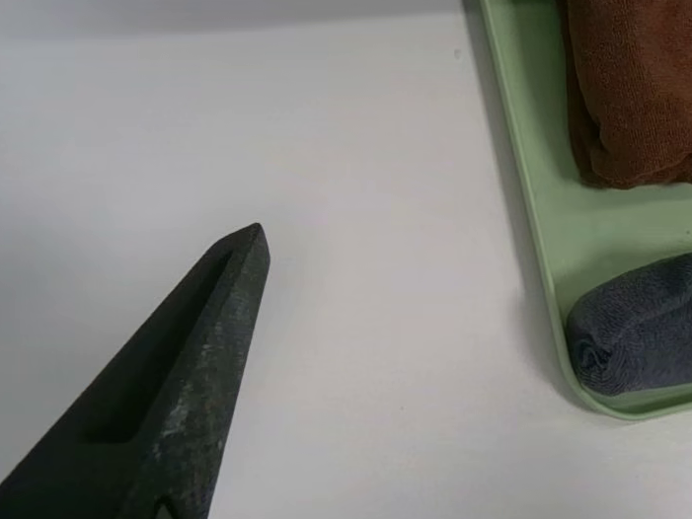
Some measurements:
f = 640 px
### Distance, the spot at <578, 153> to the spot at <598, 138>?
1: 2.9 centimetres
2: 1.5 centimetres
2

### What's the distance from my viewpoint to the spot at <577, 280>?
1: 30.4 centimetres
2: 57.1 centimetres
1

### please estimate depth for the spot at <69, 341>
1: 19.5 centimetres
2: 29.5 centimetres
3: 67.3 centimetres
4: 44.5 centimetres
2

